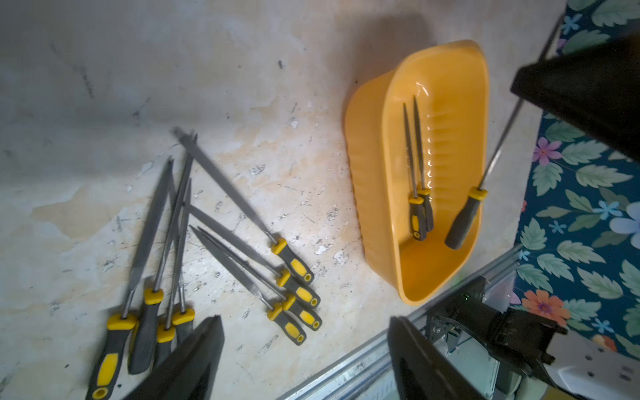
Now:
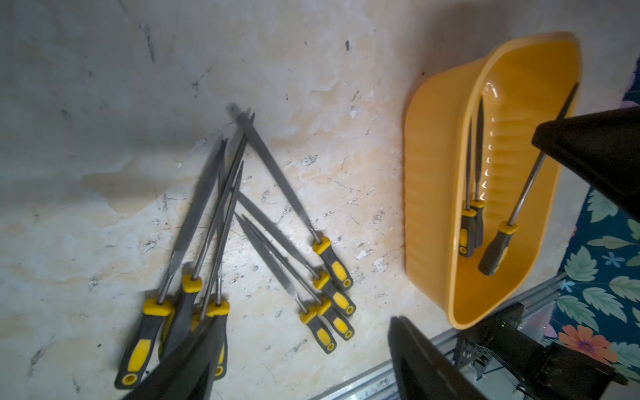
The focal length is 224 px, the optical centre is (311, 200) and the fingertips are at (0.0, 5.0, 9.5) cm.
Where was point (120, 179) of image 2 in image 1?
[71, 207]
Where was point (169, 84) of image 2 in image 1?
[110, 116]
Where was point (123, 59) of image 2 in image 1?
[61, 98]
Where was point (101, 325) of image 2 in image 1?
[66, 347]
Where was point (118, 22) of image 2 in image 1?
[53, 66]
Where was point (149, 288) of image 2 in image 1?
[112, 306]
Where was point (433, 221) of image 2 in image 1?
[377, 213]
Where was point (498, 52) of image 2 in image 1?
[405, 62]
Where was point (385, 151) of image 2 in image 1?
[330, 154]
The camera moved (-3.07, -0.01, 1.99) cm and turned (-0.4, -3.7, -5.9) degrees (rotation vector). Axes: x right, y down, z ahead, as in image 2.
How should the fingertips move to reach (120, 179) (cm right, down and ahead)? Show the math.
Match in image 1: (71, 207)
Lens distortion: small
With the camera's turn undone = (71, 207) rotated by (0.4, 3.7, 5.9) degrees = (101, 183)
Shift in x = 101 - 120 = -19 px
Pixels from centre = 101 - 311 = -210 px
Depth = (focal length * move right - pixels from centre * move ahead) / shift = (224 * (-3.07) - (-210) * 1.99) / (-19) = (-687.68 - (-417.9)) / (-19) = -269.78 / (-19) = 14.2 cm
Right of the camera = (x - centre x) * depth / focal length = (120 - 311) * 14.2 / 224 = -12.1 cm
Down from the camera = (y - centre y) * depth / focal length = (179 - 200) * 14.2 / 224 = -1.3 cm
From the fingertips = (right, down, depth) - fingertips = (-12.1, -1.3, 14.2) - (0.0, 5.0, 9.5) = (-12.1, -6.3, 4.7) cm
If I closed now, would that point be between the fingertips? no
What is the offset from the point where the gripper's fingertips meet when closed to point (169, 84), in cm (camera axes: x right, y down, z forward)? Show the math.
Match in image 1: (110, 116)
Lens distortion: small
With the camera's turn undone = (110, 116) rotated by (0.4, 3.7, 5.9) degrees = (143, 100)
Shift in x = 143 - 169 = -26 px
Pixels from centre = 143 - 311 = -168 px
Depth = (focal length * move right - pixels from centre * move ahead) / shift = (224 * (-3.07) - (-168) * 1.99) / (-26) = (-687.68 - (-334.32)) / (-26) = -353.36 / (-26) = 13.6 cm
Right of the camera ~ -8.6 cm
Down from the camera ~ -6.6 cm
From the fingertips = (right, down, depth) - fingertips = (-8.6, -6.6, 13.6) - (0.0, 5.0, 9.5) = (-8.6, -11.6, 4.1) cm
If I closed now, would that point be between the fingertips? no
